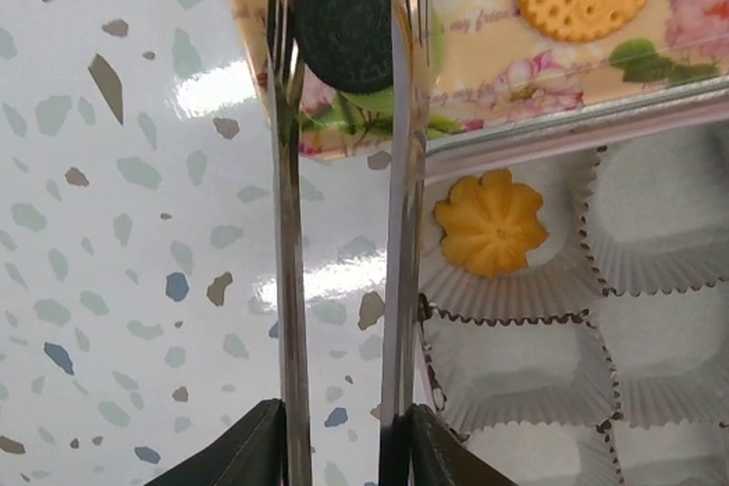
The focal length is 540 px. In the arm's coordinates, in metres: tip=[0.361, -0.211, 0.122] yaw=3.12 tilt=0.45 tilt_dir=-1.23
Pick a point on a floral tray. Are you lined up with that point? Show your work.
Floral tray: pixel (502, 74)
Going straight down, the gripper lands at: (393, 280)
Error right in the picture ~ 0.039 m
Error up in the picture ~ 0.086 m
Picture right, in the arm's axes = (cos(yaw), sin(yaw)) = (cos(3.12), sin(3.12)) = (-1.000, 0.022)
Picture up, in the arm's axes = (-sin(yaw), cos(yaw)) = (-0.022, -1.000)
Move = error right * picture right + error up * picture up = 0.039 * (-1.000, 0.022) + 0.086 * (-0.022, -1.000) = (-0.041, -0.085) m
New position = tip + move = (0.361, -0.211) + (-0.041, -0.085) = (0.320, -0.296) m
Length of the move = sqrt((-0.041)**2 + (-0.085)**2) = 0.094 m
Lined up (within 0.02 m)? 0.094 >= 0.02, so no
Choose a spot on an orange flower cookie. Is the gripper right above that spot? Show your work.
Orange flower cookie: pixel (487, 217)
Going straight down, the gripper lands at: (393, 280)
Error right in the picture ~ 0.037 m
Error up in the picture ~ 0.035 m
Picture right, in the arm's axes = (cos(yaw), sin(yaw)) = (cos(3.12), sin(3.12)) = (-1.000, 0.022)
Picture up, in the arm's axes = (-sin(yaw), cos(yaw)) = (-0.022, -1.000)
Move = error right * picture right + error up * picture up = 0.037 * (-1.000, 0.022) + 0.035 * (-0.022, -1.000) = (-0.038, -0.034) m
New position = tip + move = (0.361, -0.211) + (-0.038, -0.034) = (0.323, -0.245) m
Length of the move = sqrt((-0.038)**2 + (-0.034)**2) = 0.051 m
Lined up (within 0.02 m)? 0.051 >= 0.02, so no
